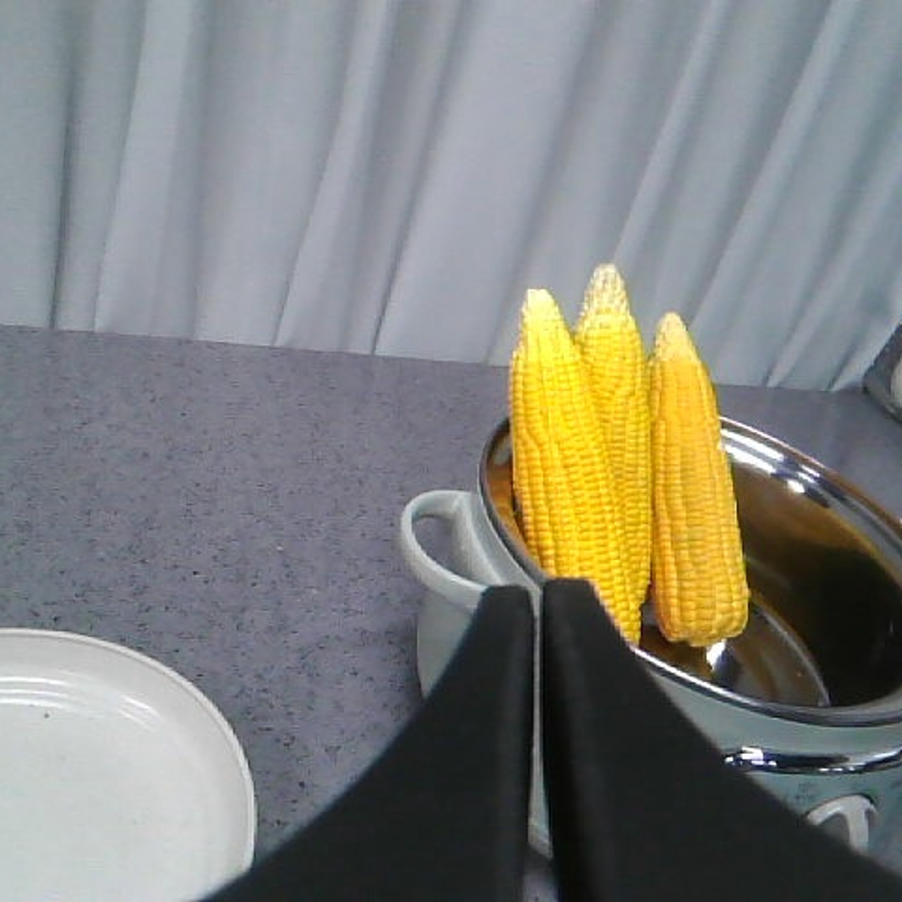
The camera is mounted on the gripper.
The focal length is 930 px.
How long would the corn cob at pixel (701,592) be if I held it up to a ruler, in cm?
I make the corn cob at pixel (701,592) about 15.5 cm.
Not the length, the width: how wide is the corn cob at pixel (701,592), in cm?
4.1 cm or so.
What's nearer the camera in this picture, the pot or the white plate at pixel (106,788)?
Looks like the white plate.
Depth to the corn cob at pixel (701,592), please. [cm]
About 46.2 cm from the camera.
